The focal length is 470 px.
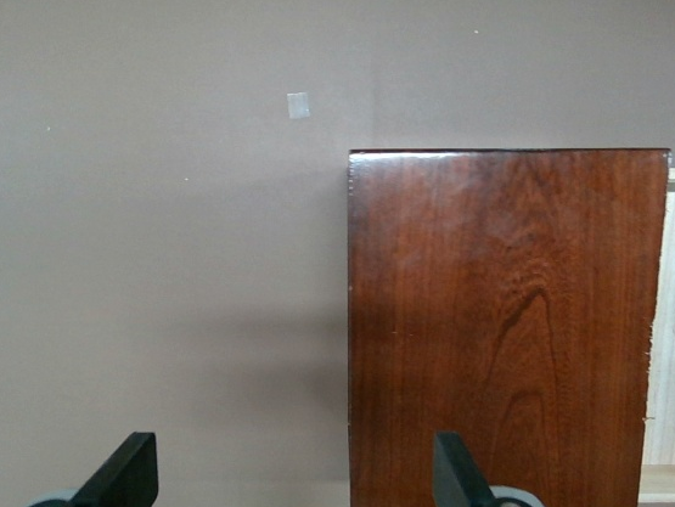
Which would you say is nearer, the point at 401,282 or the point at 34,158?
the point at 401,282

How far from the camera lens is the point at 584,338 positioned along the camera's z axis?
1.302 ft

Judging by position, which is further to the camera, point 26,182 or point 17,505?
point 17,505

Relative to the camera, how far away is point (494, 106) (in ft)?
1.90

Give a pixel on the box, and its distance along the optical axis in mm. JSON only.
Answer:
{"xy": [504, 338], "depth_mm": 396}

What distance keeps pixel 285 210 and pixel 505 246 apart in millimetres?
291

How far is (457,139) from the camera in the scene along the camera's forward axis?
0.58 m

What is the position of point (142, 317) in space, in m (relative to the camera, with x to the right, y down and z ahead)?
(-0.254, 0.084, 0.605)

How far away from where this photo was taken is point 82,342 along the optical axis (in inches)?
23.94

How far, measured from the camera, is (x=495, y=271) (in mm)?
390

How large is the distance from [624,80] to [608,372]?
37.3 centimetres

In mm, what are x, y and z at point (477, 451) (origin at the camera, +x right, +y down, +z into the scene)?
(122, 173, 407)

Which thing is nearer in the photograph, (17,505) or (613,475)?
(613,475)

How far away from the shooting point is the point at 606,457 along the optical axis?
408 mm

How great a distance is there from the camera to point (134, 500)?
0.13 meters

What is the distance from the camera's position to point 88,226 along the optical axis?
1.941ft

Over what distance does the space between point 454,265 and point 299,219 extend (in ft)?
0.83

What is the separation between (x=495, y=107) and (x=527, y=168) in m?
0.23
